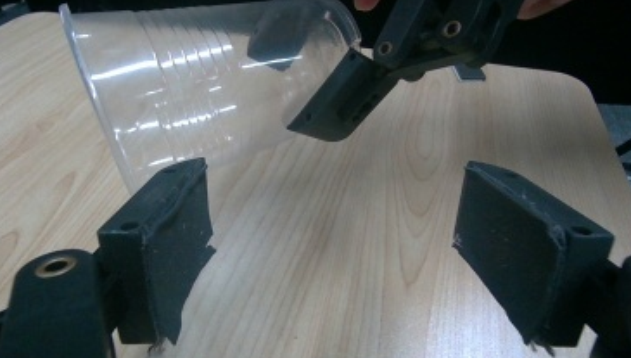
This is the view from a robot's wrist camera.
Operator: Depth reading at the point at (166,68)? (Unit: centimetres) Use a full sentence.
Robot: The z-distance from the camera to the point at (166,68) is 11cm.
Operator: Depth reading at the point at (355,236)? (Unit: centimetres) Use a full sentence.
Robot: The z-distance from the camera to the point at (355,236) is 21cm.
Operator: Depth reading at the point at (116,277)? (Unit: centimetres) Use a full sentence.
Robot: The z-distance from the camera to the point at (116,277) is 6cm.
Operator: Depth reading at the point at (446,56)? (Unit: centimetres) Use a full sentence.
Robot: The z-distance from the camera to the point at (446,56) is 12cm.
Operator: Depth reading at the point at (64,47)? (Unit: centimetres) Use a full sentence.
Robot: The z-distance from the camera to the point at (64,47) is 37cm.
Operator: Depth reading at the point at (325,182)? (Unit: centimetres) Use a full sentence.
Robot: The z-distance from the camera to the point at (325,182) is 24cm.
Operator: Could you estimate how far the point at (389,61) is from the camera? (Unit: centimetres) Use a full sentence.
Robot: The distance from the camera to the point at (389,61) is 12cm.
